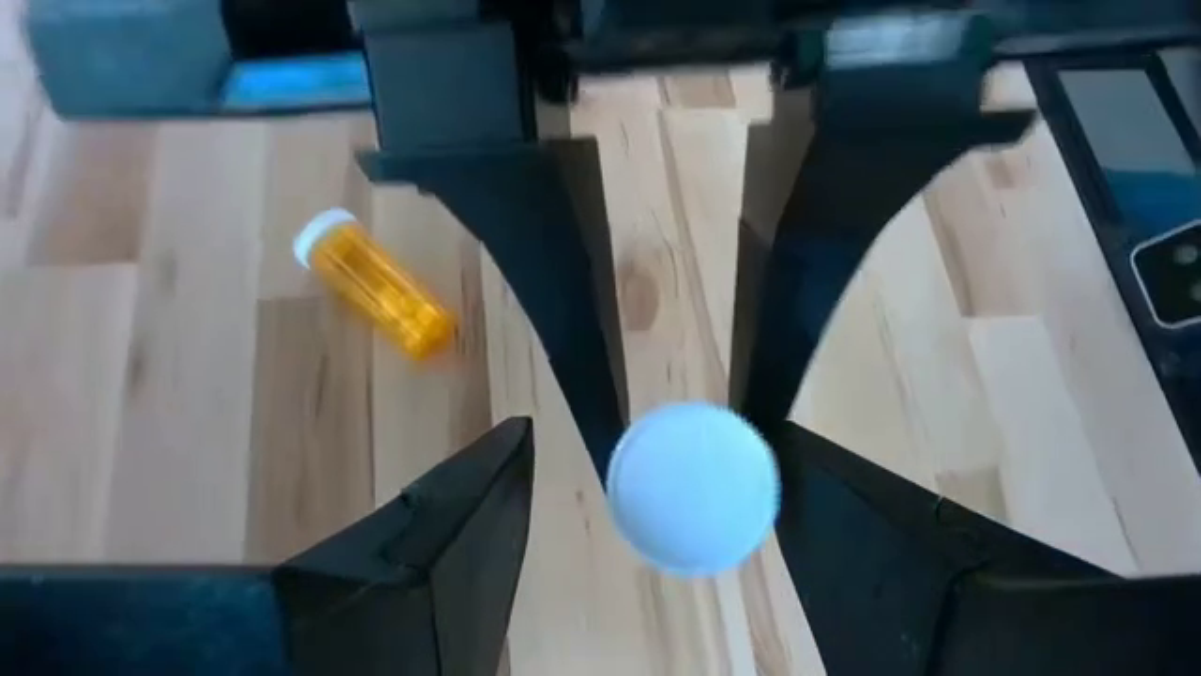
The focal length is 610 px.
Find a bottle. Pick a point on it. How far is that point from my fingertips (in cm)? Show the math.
Where the fingertips would meet: at (660, 449), depth ≈ 11.0 cm
Bottle: at (334, 250), depth ≈ 22.6 cm
Ahead = object depth − fingertip depth = 22.6 − 11.0 = 11.6 cm
Right of the fingertips ≈ -11.1 cm
Down from the fingertips ≈ -5.3 cm
Distance = √(ahead² + right² + down²) = √(11.6² + (-11.1)² + (-5.3)²) = 16.9 cm
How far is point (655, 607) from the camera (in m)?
0.220
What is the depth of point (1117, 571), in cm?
25.2
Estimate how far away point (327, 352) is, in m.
0.232
